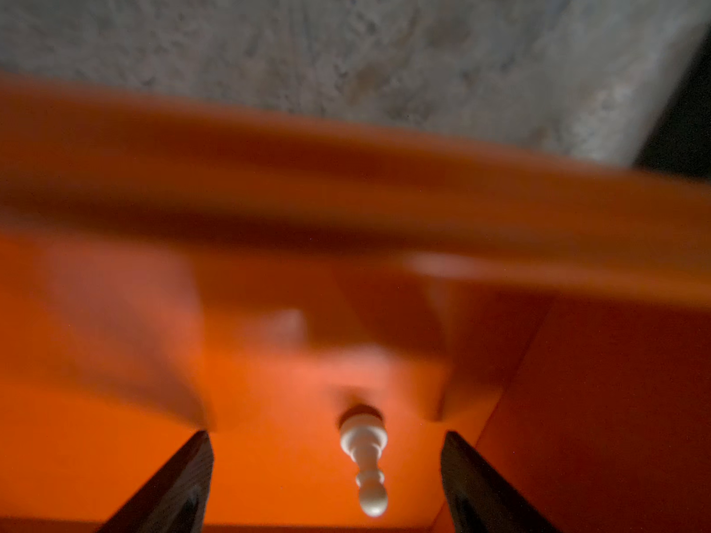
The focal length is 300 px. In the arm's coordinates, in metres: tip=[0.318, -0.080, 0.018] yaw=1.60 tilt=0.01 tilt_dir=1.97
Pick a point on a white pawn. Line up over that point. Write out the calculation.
White pawn: at (362, 428)
Spot straight below the gripper: (322, 422)
Gap right in the image ≈ 0.013 m
Gap up in the image ≈ 0.004 m
Image right, in the arm's axes = (cos(yaw), sin(yaw)) = (cos(1.60), sin(1.60)) = (-0.029, 1.000)
Image up, in the arm's axes = (-sin(yaw), cos(yaw)) = (-1.000, -0.029)
Move = gap right × image right + gap up × image up = 0.013 × (-0.029, 1.000) + 0.004 × (-1.000, -0.029) = (-0.004, 0.013) m
Target = tip + move = (0.318, -0.080) + (-0.004, 0.013) = (0.314, -0.067) m
Length of the move = √((-0.004)² + 0.013²) = 0.014 m
Lined up before the move (within 0.02 m)? 0.014 < 0.02, so yes
